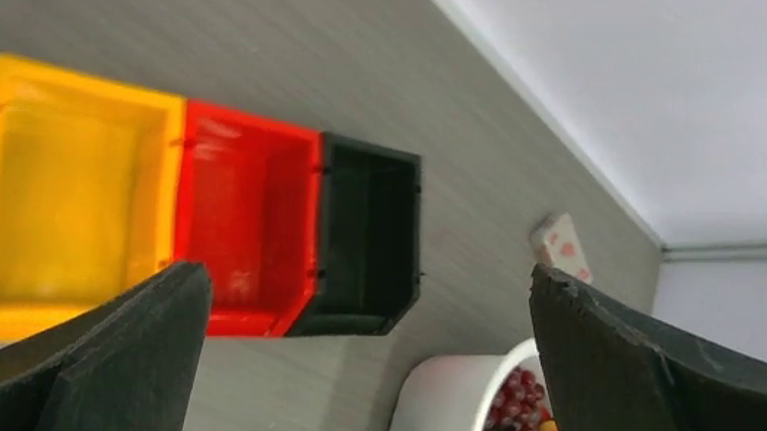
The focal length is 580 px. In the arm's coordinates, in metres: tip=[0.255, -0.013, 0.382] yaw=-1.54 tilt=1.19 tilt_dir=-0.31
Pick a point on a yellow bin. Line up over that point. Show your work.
Yellow bin: pixel (79, 151)
Going straight down, the gripper lands at: (60, 301)
Gap right in the picture ~ 0.003 m
Gap up in the picture ~ 0.115 m
Picture right, in the arm's axes = (cos(yaw), sin(yaw)) = (cos(-1.54), sin(-1.54)) = (0.031, -1.000)
Picture up, in the arm's axes = (-sin(yaw), cos(yaw)) = (1.000, 0.031)
Move = gap right * picture right + gap up * picture up = 0.003 * (0.031, -1.000) + 0.115 * (1.000, 0.031) = (0.115, 0.001) m
Target = tip + move = (0.255, -0.013) + (0.115, 0.001) = (0.370, -0.012) m
Distance to move = sqrt(0.115**2 + 0.001**2) = 0.115 m
Already lined up (within 0.02 m)? 0.115 >= 0.02, so no
